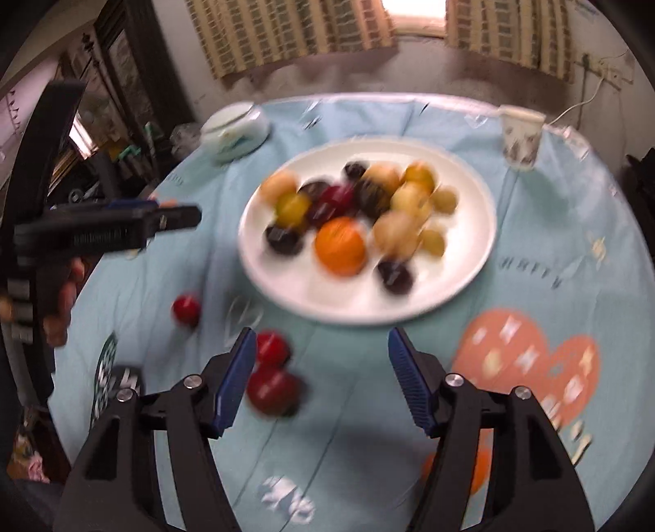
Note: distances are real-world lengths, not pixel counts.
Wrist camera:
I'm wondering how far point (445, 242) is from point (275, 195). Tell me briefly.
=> That's roughly 0.176m.
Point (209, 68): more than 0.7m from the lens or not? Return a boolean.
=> True
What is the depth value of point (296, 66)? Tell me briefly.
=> Point (296, 66) sits about 0.847m away.
